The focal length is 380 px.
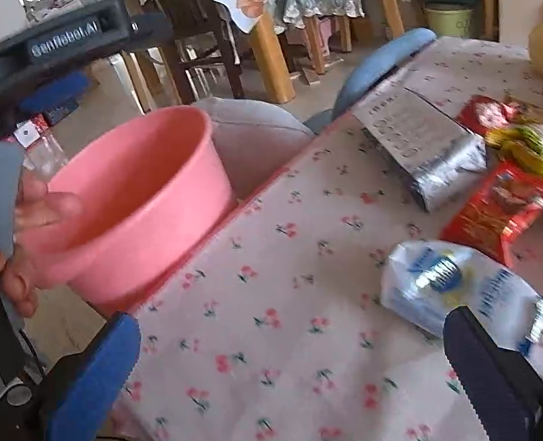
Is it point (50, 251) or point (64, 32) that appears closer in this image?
point (64, 32)

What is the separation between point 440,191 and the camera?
0.236 meters

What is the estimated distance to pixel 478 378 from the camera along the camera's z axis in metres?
0.080

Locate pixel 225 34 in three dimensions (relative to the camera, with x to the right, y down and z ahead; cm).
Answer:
(-18.4, -71.1, 132.2)

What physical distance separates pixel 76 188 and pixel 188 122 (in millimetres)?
151

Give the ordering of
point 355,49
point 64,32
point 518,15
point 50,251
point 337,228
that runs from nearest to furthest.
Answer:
point 64,32
point 337,228
point 50,251
point 518,15
point 355,49

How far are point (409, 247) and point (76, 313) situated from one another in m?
1.101

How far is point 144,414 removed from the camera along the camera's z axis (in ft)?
0.640

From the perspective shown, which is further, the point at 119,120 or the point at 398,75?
the point at 119,120

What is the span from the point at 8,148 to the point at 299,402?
0.184 meters

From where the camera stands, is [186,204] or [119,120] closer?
[186,204]

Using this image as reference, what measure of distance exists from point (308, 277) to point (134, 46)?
0.550 feet

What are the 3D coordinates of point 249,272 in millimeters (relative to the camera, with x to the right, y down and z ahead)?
(-15, 36, 255)

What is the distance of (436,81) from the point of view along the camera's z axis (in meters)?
0.376

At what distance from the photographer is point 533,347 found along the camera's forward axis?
15.3 cm

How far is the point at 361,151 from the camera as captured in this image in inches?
12.63

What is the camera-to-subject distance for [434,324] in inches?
6.81

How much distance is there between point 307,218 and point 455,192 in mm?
109

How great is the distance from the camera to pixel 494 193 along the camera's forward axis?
204 millimetres

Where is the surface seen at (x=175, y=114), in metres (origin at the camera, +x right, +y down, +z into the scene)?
(-0.101, -0.110, 0.376)

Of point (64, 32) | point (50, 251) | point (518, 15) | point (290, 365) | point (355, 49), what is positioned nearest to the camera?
point (64, 32)

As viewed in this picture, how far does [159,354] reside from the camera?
22.6 cm

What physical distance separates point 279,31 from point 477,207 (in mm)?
1495
